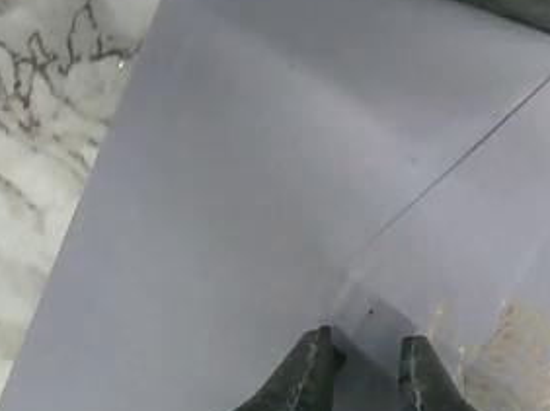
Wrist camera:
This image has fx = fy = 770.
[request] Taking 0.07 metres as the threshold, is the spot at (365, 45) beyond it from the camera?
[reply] Yes
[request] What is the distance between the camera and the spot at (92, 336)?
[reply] 16.4 centimetres, roughly.
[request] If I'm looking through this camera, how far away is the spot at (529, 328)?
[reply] Maybe 14.3 centimetres.
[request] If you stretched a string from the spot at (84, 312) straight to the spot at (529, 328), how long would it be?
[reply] Roughly 9.0 centimetres in a straight line.
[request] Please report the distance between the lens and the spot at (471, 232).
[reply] Around 14.4 centimetres.
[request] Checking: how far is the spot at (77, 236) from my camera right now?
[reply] About 16.3 centimetres from the camera.
